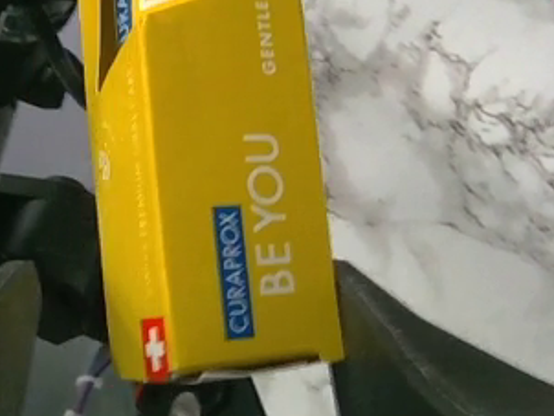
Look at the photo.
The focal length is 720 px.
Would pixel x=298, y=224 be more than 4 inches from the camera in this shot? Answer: yes
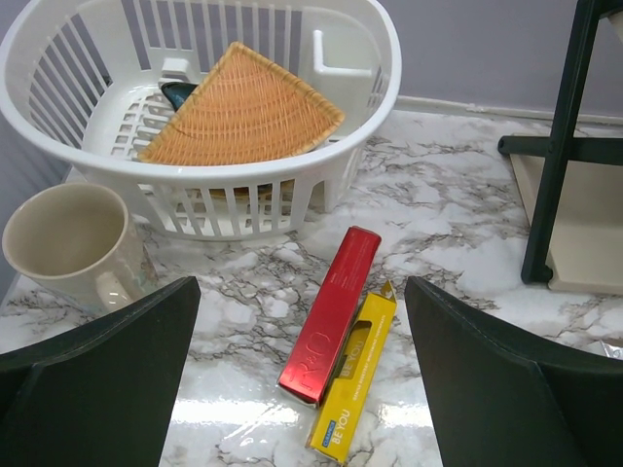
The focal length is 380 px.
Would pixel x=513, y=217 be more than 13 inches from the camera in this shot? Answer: yes
